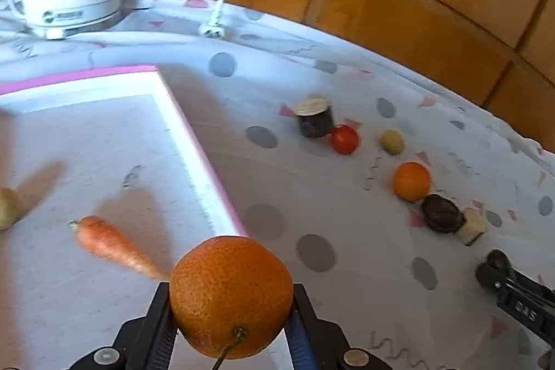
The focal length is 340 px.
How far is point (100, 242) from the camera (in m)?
0.177
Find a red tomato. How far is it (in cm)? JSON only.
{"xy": [343, 139], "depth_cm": 30.7}
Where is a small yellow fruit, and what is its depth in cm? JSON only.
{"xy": [1, 210], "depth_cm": 17.0}
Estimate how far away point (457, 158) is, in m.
0.394
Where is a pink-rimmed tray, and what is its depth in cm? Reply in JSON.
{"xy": [105, 143], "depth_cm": 25.1}
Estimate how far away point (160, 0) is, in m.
0.450
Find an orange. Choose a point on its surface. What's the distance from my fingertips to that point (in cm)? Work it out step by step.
Where the fingertips would meet: pixel (228, 290), depth ≈ 13.1 cm
Orange: pixel (230, 285), depth ≈ 9.5 cm
Ahead = object depth − fingertip depth = 9.5 − 13.1 = -3.6 cm
Right of the fingertips ≈ 0.1 cm
Down from the fingertips ≈ -1.1 cm
Straight-line distance = √(ahead² + right² + down²) = √((-3.6)² + 0.1² + (-1.1)²) = 3.8 cm
